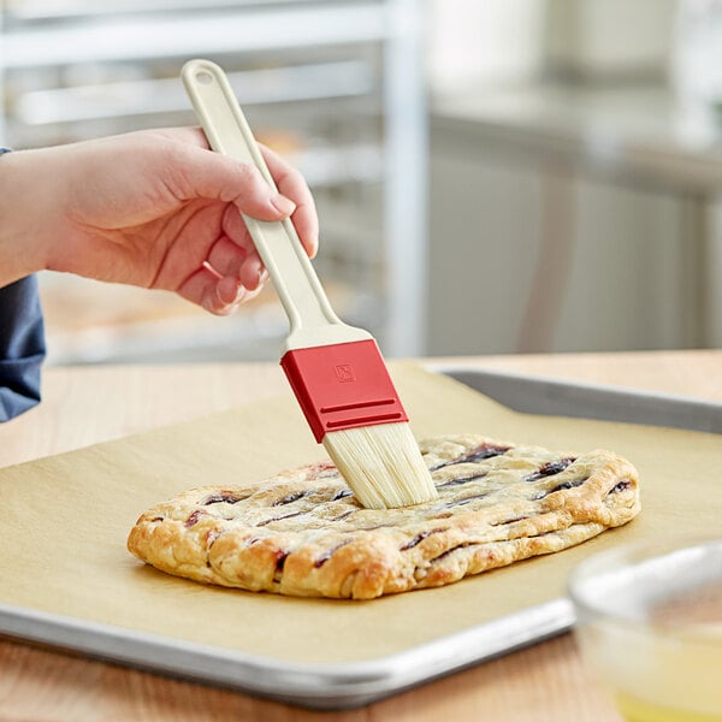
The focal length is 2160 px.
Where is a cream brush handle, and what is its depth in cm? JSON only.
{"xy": [266, 234], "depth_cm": 107.0}
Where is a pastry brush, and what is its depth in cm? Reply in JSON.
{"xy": [320, 335], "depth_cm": 101.5}
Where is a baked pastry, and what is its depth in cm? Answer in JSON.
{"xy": [388, 543], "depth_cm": 89.5}
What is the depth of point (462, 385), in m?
1.240
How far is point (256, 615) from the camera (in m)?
0.869
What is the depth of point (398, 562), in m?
0.881
